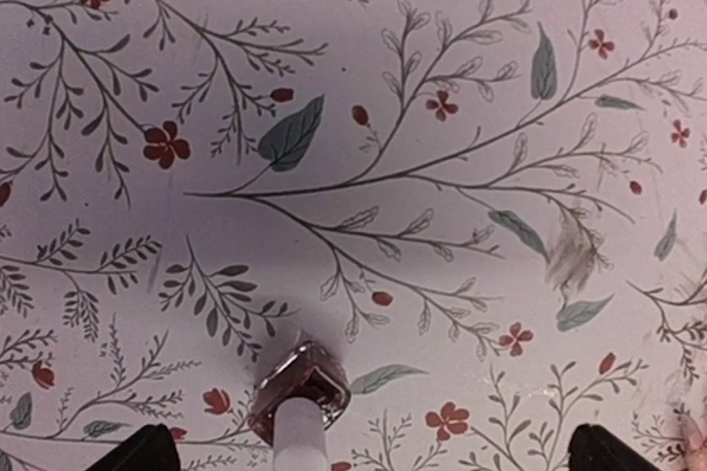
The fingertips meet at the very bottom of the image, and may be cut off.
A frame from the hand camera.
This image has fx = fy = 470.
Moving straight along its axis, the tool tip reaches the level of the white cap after 2.8 cm.
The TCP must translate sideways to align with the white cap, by 2.1 cm to the left.
